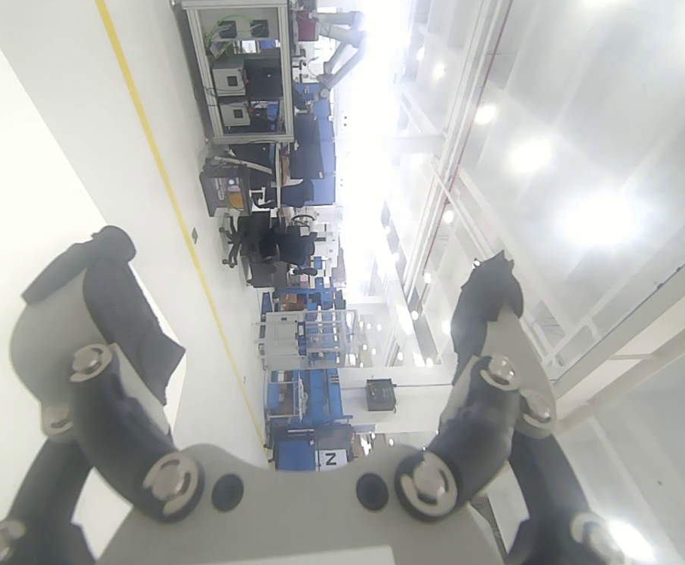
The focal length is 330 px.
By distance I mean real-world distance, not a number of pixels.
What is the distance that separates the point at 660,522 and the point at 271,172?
521.5 cm

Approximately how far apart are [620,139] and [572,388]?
280.5 centimetres

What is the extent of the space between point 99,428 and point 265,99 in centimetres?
312.8

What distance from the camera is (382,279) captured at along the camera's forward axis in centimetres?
651.3

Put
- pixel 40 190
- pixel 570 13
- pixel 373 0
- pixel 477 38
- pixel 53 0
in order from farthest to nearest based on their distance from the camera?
1. pixel 373 0
2. pixel 477 38
3. pixel 570 13
4. pixel 53 0
5. pixel 40 190

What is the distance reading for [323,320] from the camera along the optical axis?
230.40 inches

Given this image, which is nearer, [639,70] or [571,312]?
[639,70]

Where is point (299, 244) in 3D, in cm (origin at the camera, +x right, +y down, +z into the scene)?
(-55.5, -49.4, 410.0)

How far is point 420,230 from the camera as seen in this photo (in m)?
6.418

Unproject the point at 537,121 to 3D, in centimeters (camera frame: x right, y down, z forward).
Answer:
(226.7, -193.7, 406.5)

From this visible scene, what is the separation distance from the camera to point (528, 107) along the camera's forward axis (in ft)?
13.577

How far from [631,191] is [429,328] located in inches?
156.53

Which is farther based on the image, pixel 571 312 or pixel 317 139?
pixel 571 312

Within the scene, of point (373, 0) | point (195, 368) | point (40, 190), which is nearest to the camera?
point (40, 190)

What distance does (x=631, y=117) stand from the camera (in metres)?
3.119

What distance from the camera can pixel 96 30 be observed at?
1.308 metres

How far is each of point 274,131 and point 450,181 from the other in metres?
3.677

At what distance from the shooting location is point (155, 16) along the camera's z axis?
1.799 metres

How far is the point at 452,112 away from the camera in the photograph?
201.54 inches

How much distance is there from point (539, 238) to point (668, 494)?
9.099ft

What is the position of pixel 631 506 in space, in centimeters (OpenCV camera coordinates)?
(306.3, 236.7, 422.8)

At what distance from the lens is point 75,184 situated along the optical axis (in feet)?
1.435

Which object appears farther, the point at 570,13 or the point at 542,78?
the point at 542,78
